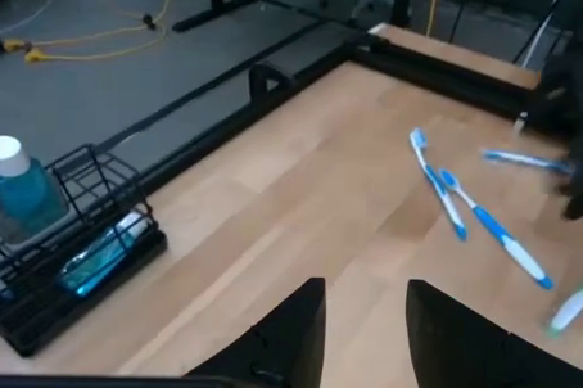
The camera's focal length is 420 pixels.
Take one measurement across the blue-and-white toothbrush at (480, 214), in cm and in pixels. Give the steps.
Actual span ~ 18.7 cm
Endpoints: (440, 172), (551, 287)
Span in pixels = sqrt((551 - 440)**2 + (287 - 172)**2) = 160 px
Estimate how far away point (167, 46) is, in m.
2.60
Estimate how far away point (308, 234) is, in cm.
45.3
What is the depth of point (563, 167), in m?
0.54
